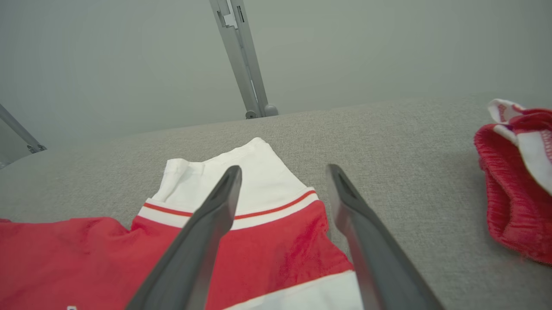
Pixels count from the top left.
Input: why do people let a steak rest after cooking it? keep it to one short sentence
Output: resting helps the meat hold on to its juices when it's cut.
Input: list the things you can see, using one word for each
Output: gripper, cloth, post, surface, wall
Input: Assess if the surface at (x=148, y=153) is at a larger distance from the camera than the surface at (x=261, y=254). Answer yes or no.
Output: Yes.
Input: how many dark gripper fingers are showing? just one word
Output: two
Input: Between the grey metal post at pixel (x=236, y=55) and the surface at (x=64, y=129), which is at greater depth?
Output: The surface at (x=64, y=129) is farther.
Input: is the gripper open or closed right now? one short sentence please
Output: the gripper is open, with a gap between its fingers.
